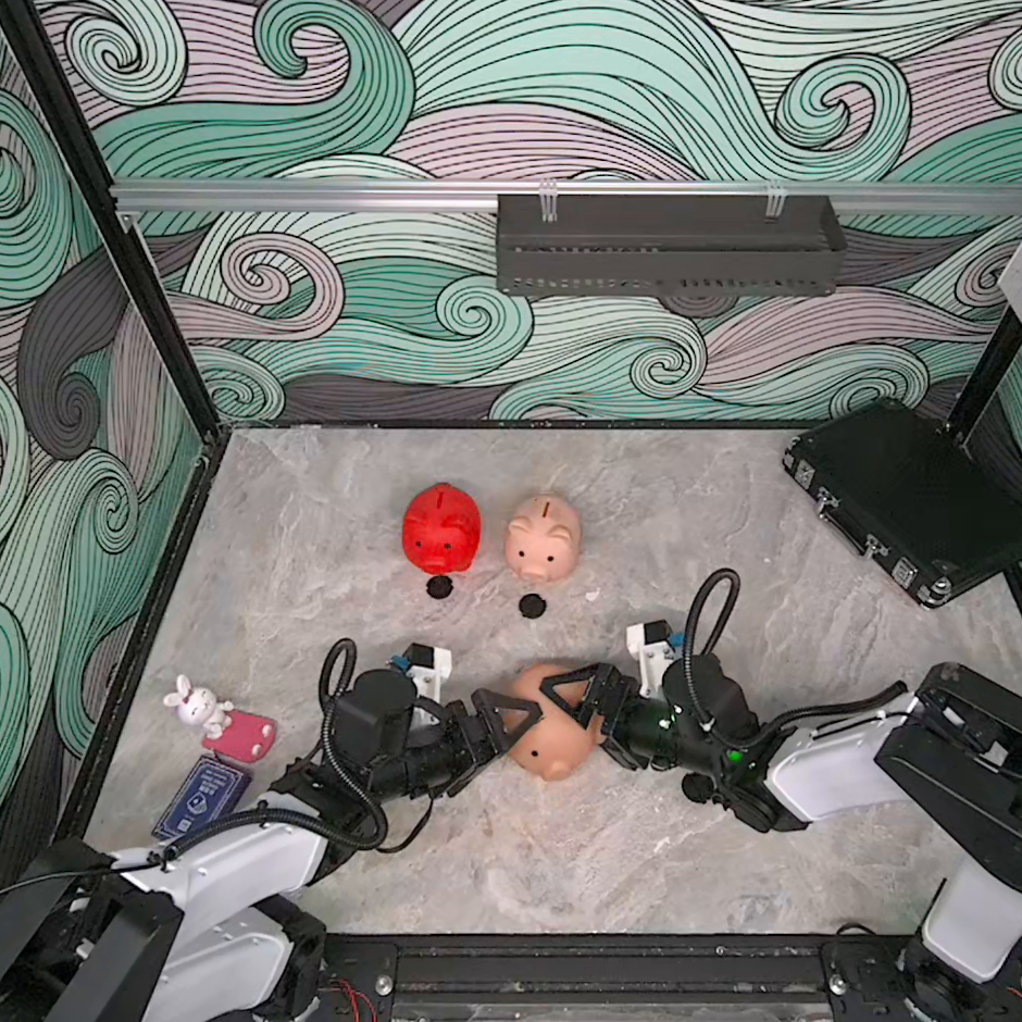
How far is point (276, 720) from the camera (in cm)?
92.2
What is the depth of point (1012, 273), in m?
0.993
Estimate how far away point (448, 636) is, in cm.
100.5
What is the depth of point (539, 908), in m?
0.797
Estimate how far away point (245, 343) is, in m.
1.167
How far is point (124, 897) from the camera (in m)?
0.461
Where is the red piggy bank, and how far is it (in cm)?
(441, 527), 99.4 cm
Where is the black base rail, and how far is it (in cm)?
(771, 984), 76.0 cm
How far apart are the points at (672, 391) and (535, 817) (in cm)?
67.2
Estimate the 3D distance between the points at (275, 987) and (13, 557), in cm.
51.8
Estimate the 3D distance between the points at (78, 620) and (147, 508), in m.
0.205
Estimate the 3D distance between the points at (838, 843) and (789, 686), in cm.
17.8
